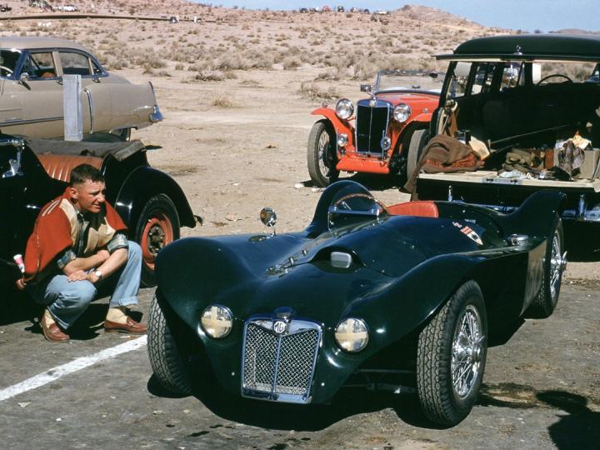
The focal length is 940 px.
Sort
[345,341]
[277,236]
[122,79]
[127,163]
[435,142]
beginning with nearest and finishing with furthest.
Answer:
[345,341] → [277,236] → [127,163] → [435,142] → [122,79]

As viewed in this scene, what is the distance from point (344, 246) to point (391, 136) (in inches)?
318

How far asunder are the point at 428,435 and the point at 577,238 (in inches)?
236

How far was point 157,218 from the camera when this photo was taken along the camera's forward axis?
8162 millimetres

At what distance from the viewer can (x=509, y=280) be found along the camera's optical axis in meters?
5.69

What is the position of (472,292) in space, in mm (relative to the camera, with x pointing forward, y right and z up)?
(4969, 920, -357)

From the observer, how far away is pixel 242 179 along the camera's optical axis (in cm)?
1360

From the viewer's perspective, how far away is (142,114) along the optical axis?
53.9 ft

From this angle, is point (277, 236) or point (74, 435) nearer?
point (74, 435)

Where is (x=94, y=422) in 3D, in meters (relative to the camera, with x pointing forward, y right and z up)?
(5.00, -1.09, -1.04)

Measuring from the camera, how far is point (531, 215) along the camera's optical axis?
6.82 m

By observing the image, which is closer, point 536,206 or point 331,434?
point 331,434

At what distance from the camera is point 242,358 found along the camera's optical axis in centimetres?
477

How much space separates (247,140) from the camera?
1780 cm

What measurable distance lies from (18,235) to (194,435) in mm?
2835

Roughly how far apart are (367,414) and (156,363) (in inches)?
47.1

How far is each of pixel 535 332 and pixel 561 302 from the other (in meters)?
0.98

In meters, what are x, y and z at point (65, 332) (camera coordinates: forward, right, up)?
(6.67, -1.66, -0.76)

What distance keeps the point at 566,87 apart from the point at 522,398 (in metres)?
5.97

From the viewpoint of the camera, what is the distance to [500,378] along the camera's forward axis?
5645 millimetres

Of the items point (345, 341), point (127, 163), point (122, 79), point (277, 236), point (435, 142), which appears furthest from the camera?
point (122, 79)

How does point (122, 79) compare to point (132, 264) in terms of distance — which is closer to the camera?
point (132, 264)

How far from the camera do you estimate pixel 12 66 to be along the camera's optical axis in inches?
548
